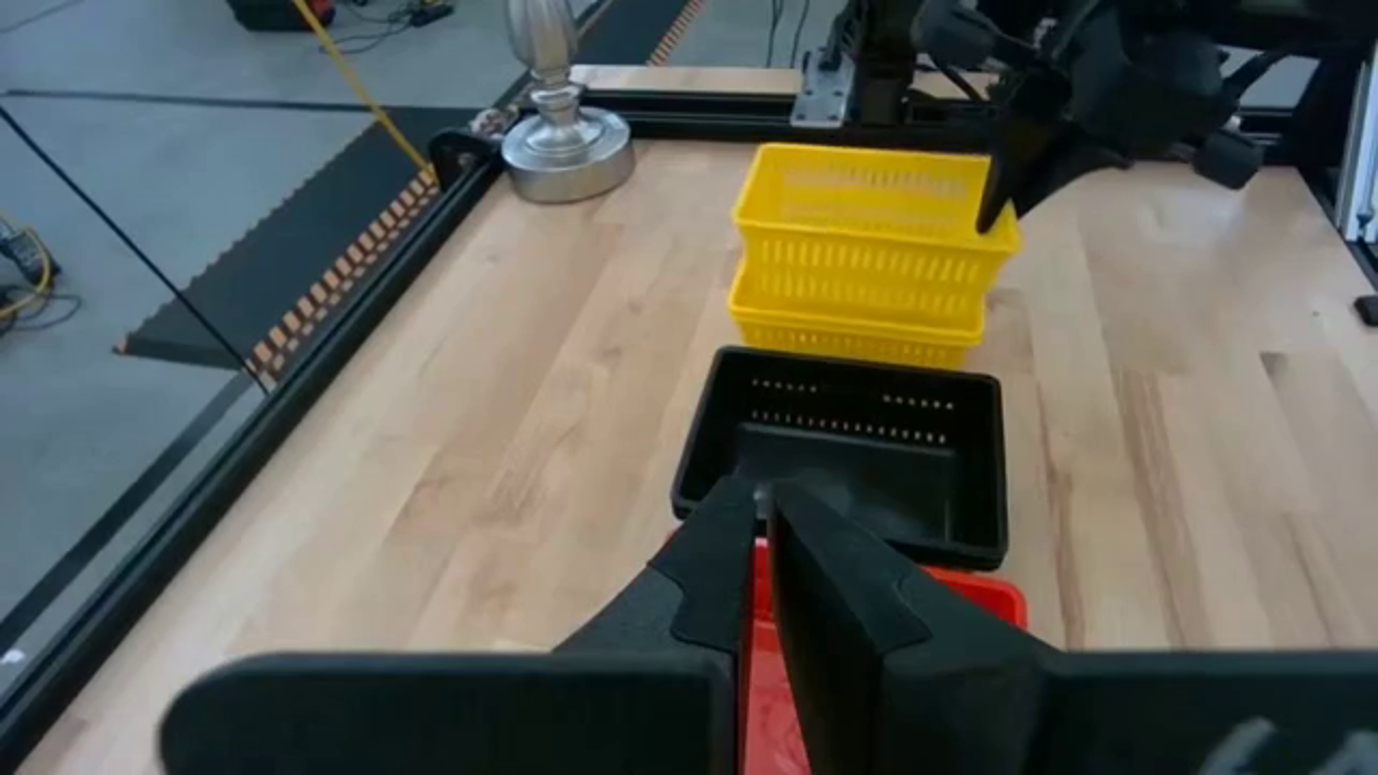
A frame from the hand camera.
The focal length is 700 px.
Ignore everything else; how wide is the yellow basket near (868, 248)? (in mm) Around 153 mm, I'd say.
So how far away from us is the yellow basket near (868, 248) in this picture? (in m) Its depth is about 0.399 m.
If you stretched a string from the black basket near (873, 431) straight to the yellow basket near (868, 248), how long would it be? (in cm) 10.7 cm or so.
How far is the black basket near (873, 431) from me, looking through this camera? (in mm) Around 415 mm.
